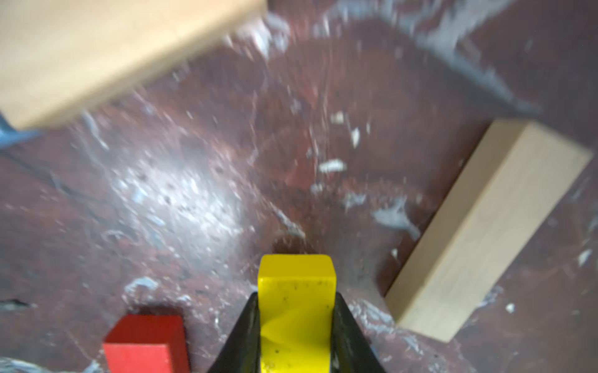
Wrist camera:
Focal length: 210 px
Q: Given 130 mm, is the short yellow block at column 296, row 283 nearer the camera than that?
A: Yes
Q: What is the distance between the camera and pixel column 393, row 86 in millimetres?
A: The distance between the lens and pixel column 393, row 86 is 80 mm.
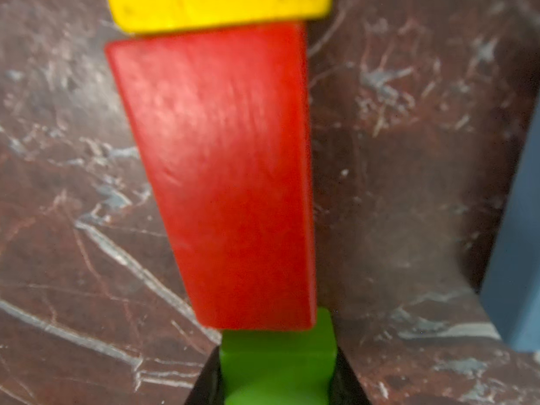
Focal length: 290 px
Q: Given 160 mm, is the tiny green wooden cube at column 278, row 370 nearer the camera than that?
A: Yes
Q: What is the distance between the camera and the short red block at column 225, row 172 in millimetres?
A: The distance between the lens and the short red block at column 225, row 172 is 50 mm.
